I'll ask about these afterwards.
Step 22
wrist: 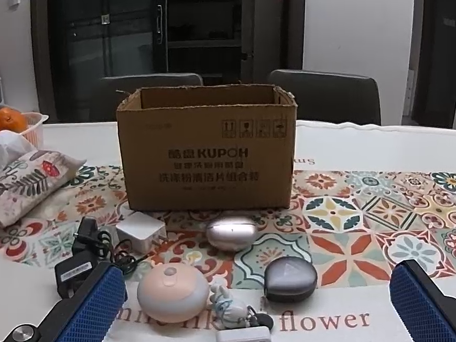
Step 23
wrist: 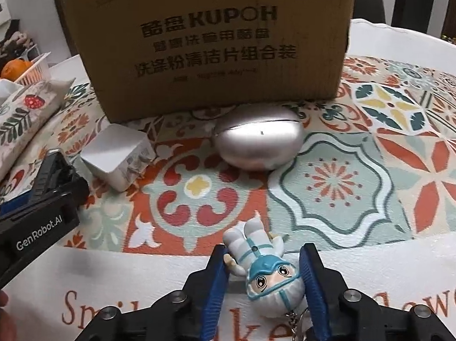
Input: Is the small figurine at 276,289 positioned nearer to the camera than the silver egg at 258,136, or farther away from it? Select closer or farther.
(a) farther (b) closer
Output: b
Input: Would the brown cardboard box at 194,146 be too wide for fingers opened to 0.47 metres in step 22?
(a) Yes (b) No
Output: b
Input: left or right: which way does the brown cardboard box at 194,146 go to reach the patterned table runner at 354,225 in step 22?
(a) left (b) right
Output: b
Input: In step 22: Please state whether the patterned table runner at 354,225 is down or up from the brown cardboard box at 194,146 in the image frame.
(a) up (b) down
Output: b
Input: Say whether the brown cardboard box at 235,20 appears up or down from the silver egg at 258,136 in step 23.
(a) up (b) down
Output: a
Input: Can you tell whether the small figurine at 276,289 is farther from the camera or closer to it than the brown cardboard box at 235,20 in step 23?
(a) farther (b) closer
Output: b
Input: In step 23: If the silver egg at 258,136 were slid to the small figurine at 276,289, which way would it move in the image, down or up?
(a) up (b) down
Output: b
